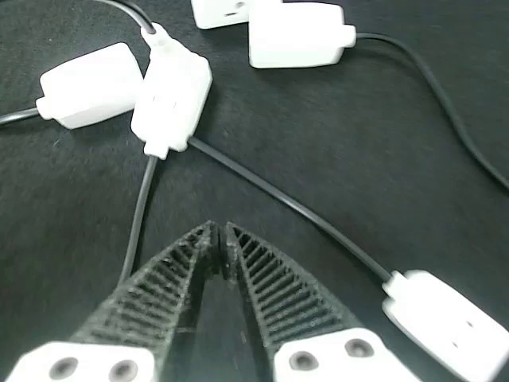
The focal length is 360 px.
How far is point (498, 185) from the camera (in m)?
0.193
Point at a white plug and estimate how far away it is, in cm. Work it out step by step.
Position in the image: (464, 338)
Endpoints: (424, 349), (464, 298)
Apparent span = √((464 - 424)² + (349 - 298)²) = 65 px
Actual span ≈ 3.0 cm
Depth = focal length · actual span / apparent span = 360 · 3.0 / 65 = 16.6 cm
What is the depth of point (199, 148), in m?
0.193
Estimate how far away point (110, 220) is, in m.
0.189
